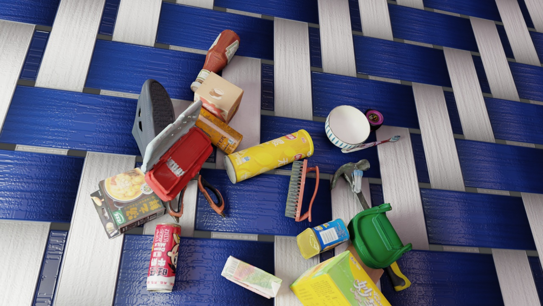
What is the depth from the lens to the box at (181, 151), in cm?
81.5
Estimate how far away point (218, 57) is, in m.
0.996
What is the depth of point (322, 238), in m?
0.839
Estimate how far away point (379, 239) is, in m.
0.847
